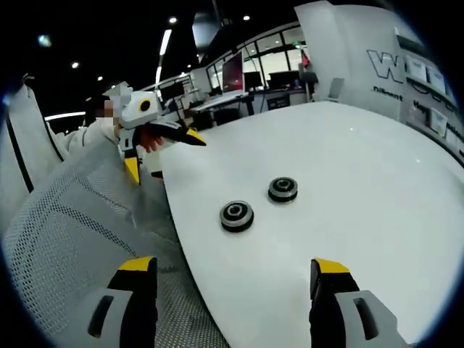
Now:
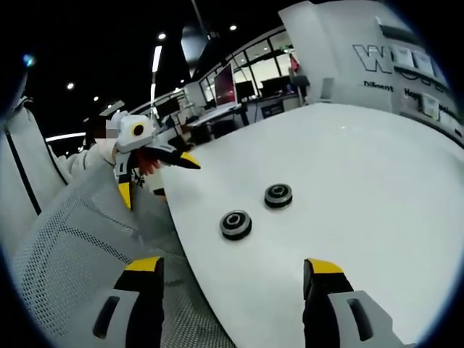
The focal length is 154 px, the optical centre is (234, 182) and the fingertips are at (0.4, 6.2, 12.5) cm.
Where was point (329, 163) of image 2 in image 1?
[335, 162]
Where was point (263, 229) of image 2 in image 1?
[266, 223]
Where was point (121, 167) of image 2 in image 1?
[126, 142]
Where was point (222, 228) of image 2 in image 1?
[222, 218]
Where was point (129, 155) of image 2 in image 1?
[134, 131]
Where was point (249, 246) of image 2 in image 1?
[250, 240]
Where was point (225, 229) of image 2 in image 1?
[226, 220]
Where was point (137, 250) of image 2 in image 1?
[130, 231]
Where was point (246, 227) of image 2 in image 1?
[248, 220]
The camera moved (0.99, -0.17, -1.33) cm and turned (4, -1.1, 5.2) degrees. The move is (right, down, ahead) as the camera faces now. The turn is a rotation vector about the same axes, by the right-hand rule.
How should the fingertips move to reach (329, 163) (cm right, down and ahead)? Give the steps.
Same point in image 1: (335, 162)
Lens distortion: too large to triangulate
Depth ~ 26.9 cm
Right of the camera ~ 19.4 cm
Down from the camera ~ -3.9 cm
From the fingertips = (right, down, depth) - fingertips = (19.4, -3.9, 26.9) - (0.4, 6.2, 12.5) = (19.0, -10.1, 14.4) cm
Between the fingers? no
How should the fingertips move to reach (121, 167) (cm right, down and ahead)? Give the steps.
Same point in image 1: (126, 142)
Lens distortion: too large to triangulate
Depth ~ 22.8 cm
Right of the camera ~ -20.9 cm
Down from the camera ~ -2.9 cm
From the fingertips = (right, down, depth) - fingertips = (-20.9, -2.9, 22.8) - (0.4, 6.2, 12.5) = (-21.3, -9.1, 10.3) cm
Between the fingers? no
